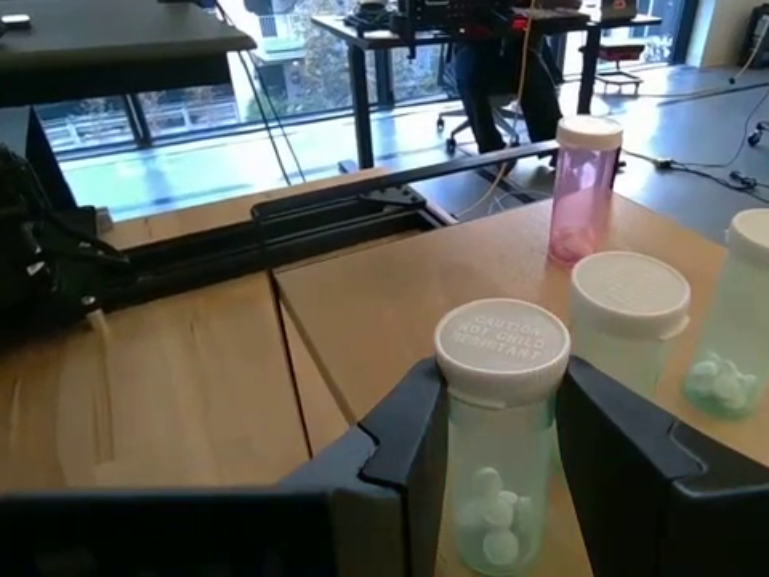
If the photo were flipped upside down, which of the translucent pink bottle near (587, 133) or the white cap near (502, 337) would end up nearer the top edge? Format: JSON
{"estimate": "the white cap"}
If you crop this photo from the top edge downward, is the translucent pink bottle near (587, 133) the last of the two to be cut away, compared with the white cap near (502, 337)? Format: JSON
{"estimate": "no"}
